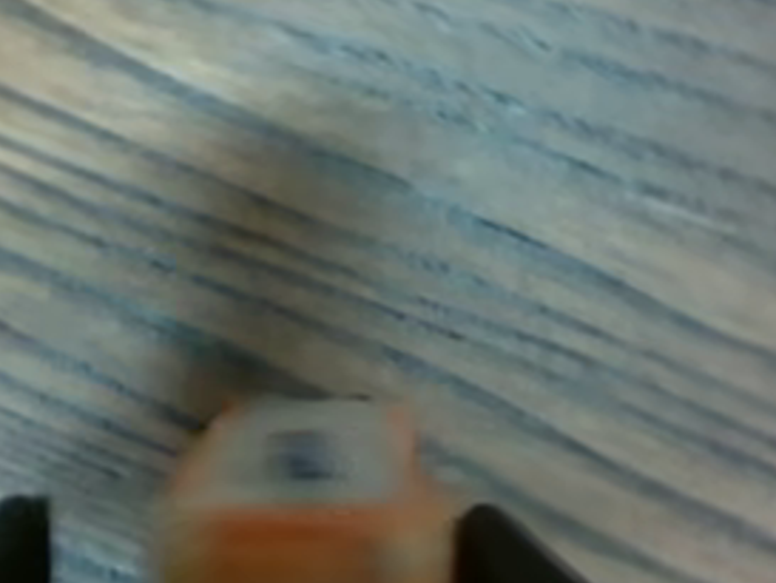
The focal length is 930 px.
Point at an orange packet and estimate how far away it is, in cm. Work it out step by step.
Position in the image: (308, 513)
Opposite edges: (160, 563), (447, 563)
Size in pixels = 447 - 160 = 287 px
True size ≈ 2.6 cm
Depth = focal length × true size / size in pixels = 930 × 2.6 / 287 = 8.4 cm
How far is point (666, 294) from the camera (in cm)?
12.5
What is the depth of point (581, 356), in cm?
12.5
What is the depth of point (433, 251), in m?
0.126
